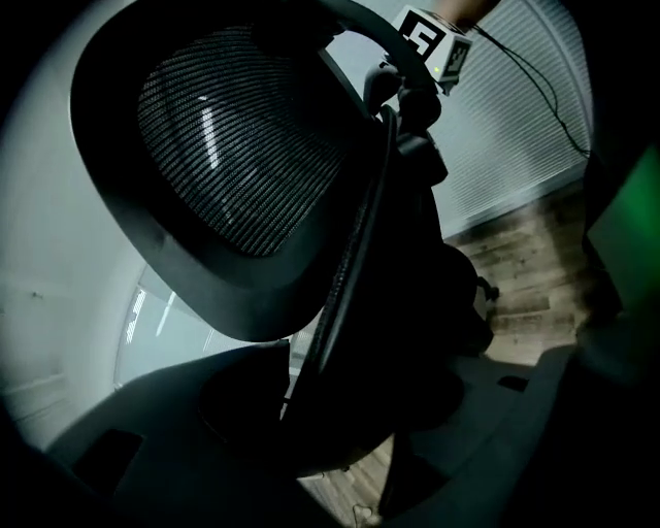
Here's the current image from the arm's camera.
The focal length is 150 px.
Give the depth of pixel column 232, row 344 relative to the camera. 1329 millimeters.
